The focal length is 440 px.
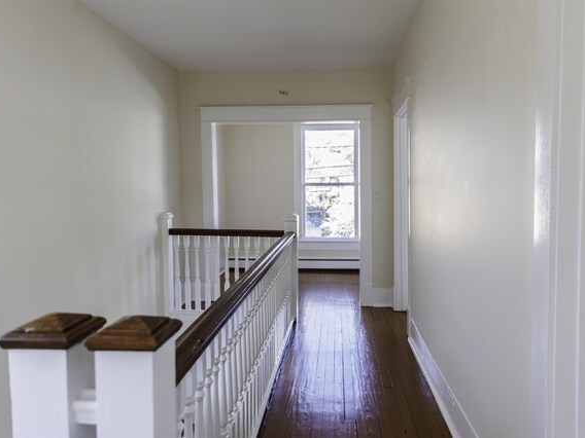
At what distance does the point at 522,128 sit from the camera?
1393mm

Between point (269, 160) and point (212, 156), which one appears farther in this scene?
point (269, 160)

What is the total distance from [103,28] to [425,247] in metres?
2.84

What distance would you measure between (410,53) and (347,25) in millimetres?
541

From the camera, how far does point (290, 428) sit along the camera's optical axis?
2.34 meters

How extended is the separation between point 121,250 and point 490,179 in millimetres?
2856

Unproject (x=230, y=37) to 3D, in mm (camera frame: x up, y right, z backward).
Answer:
(1522, -521, -3712)

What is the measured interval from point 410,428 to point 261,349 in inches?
35.0

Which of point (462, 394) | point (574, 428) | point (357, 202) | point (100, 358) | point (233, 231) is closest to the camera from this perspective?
point (100, 358)

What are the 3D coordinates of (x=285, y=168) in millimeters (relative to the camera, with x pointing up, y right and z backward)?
(804, -104, -6968)

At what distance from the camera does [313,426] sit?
2350 mm

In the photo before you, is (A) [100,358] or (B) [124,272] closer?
(A) [100,358]

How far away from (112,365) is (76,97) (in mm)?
2698

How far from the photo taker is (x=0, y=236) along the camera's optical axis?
2.28 m

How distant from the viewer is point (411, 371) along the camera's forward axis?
303 centimetres

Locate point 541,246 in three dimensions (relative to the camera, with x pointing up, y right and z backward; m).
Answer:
(-0.08, 0.71, -1.25)

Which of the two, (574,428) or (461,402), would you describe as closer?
(574,428)

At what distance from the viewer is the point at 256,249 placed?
4128 mm

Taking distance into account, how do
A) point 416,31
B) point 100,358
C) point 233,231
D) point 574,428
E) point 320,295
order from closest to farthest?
point 100,358 < point 574,428 < point 416,31 < point 233,231 < point 320,295

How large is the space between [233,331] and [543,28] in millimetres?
1467

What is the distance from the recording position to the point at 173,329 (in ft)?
2.64

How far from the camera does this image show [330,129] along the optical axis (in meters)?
6.81

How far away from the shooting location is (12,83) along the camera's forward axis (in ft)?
7.78
